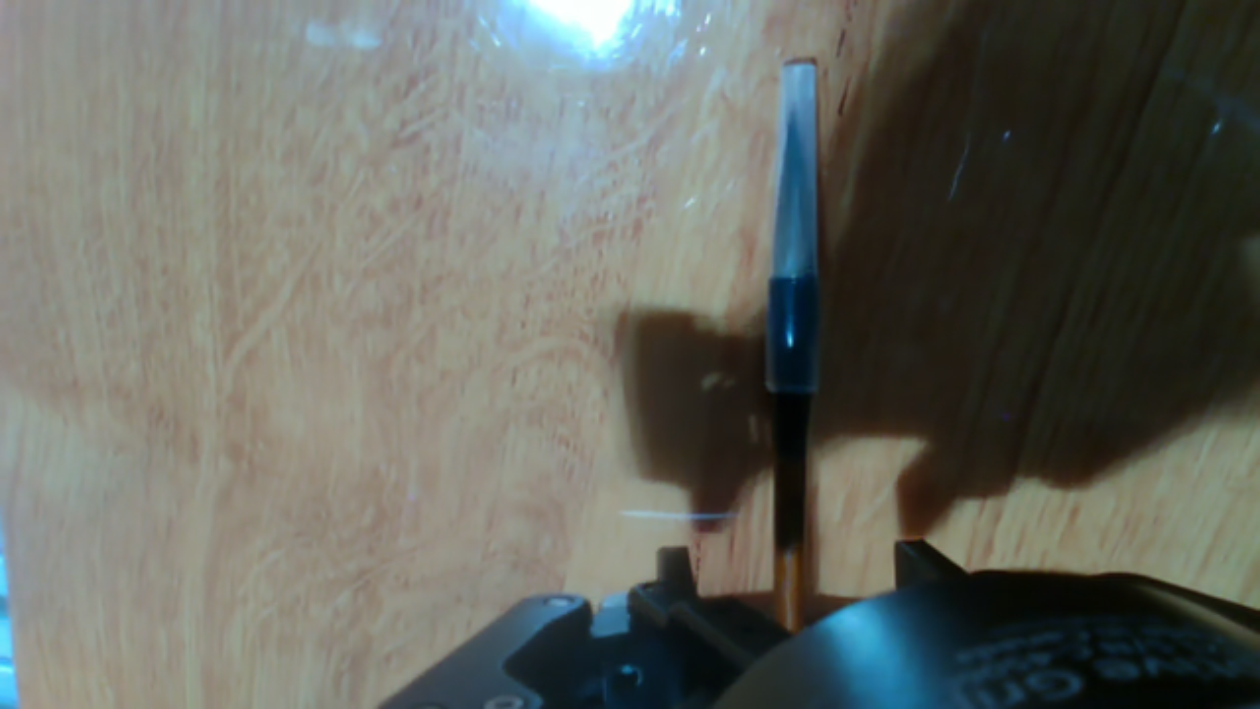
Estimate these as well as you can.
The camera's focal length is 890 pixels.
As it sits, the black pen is 1.0 in tall.
